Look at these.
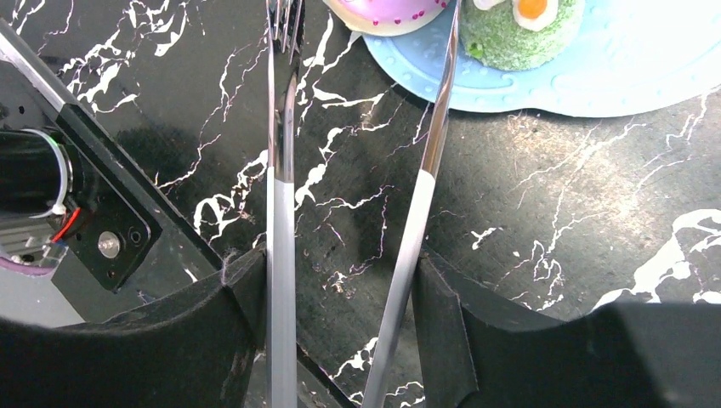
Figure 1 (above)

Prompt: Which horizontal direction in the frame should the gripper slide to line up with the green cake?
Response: right

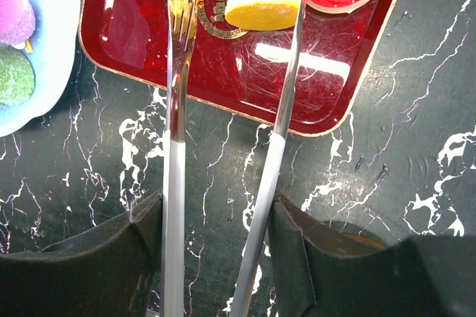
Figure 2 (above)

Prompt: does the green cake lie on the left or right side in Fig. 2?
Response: left

